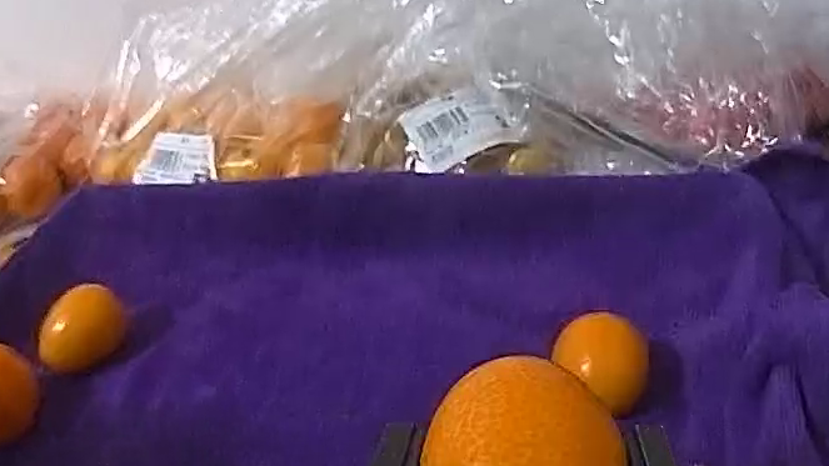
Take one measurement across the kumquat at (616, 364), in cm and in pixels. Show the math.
Physical size: about 3.1 cm
Opposite edges: (569, 322), (645, 389)
Size in pixels = sqrt((645 - 569)^2 + (389 - 322)^2) = 101 px
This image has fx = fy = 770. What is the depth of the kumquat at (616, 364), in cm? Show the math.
Distance = focal length * physical size / size in pixels = 770 * 3.1 / 101 = 23.6 cm
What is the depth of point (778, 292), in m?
0.226
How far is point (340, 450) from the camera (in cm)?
24.1
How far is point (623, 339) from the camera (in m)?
0.233
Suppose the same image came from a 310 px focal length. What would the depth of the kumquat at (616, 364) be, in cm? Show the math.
Distance = focal length * physical size / size in pixels = 310 * 3.1 / 101 = 9.5 cm
